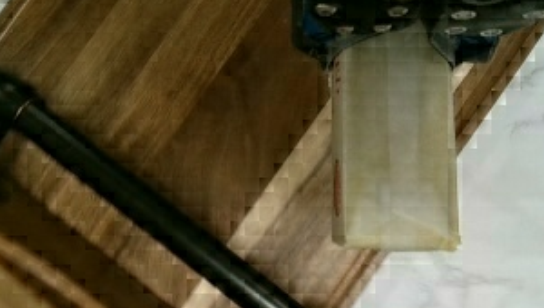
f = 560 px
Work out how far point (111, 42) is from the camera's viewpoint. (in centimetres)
The depth is 39.7 cm.
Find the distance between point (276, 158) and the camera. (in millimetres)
It's roughly 377 mm from the lens.
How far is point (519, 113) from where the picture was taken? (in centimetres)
About 39.2 cm from the camera.
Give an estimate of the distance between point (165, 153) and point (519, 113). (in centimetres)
The distance is about 24.7 cm.
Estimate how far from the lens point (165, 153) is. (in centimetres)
Approximately 38.4 cm.
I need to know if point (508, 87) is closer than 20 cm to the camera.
No.
